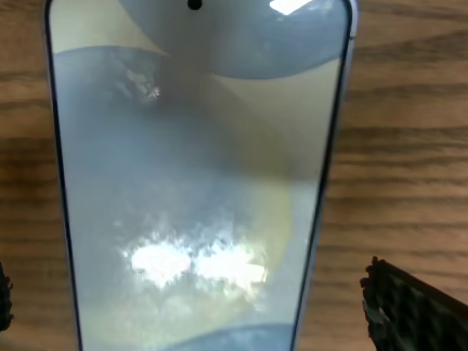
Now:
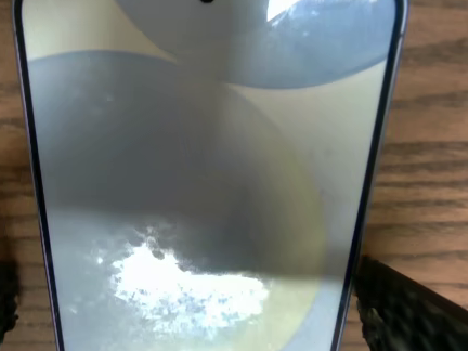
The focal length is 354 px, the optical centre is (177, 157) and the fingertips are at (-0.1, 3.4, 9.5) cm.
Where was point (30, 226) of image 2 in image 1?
[53, 190]
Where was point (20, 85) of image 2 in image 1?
[46, 73]
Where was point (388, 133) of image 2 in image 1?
[348, 119]
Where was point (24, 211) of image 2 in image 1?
[47, 177]
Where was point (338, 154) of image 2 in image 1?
[301, 133]
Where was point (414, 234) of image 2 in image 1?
[372, 207]
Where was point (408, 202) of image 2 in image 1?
[368, 179]
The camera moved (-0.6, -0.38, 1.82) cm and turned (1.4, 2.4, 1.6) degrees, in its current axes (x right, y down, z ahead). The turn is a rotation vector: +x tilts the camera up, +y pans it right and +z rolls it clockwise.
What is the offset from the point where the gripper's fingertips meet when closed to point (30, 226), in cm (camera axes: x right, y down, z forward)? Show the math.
Match in image 1: (53, 190)
Lens distortion: small
Without the rotation = (53, 190) rotated by (-1.4, -2.4, -1.6) degrees = (37, 203)
Shift in y = 203 - 226 = -23 px
Pixels from centre = 203 - 157 = 46 px
Depth = (focal length * move down - pixels from centre * move ahead) / shift = (354 * (-0.38) - 46 * 1.82) / (-23) = (-134.52 - 83.72) / (-23) = -218.24 / (-23) = 9.5 cm
Right of the camera = (x - centre x) * depth / focal length = (30 - 177) * 9.5 / 354 = -3.9 cm
Down from the camera = (y - centre y) * depth / focal length = (226 - 157) * 9.5 / 354 = 1.9 cm
Offset = (right, down, depth) - fingertips = (-3.9, 1.9, 9.5) - (-0.1, 3.4, 9.5) = (-3.8, -1.5, 0.0) cm
Between the fingers? maybe
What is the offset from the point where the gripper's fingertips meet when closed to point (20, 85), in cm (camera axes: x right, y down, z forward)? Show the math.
Match in image 1: (46, 73)
Lens distortion: small
Without the rotation = (46, 73) rotated by (-1.4, -2.4, -1.6) degrees = (27, 85)
Shift in x = 27 - 20 = 7 px, too small to triangulate
Depth by eye ~ 8.0 cm
Right of the camera = (x - centre x) * depth / focal length = (20 - 177) * 8.0 / 354 = -3.5 cm
Down from the camera = (y - centre y) * depth / focal length = (85 - 157) * 8.0 / 354 = -1.6 cm
Offset = (right, down, depth) - fingertips = (-3.5, -1.6, 8.0) - (-0.1, 3.4, 9.5) = (-3.4, -5.0, -1.5) cm
Between the fingers? no
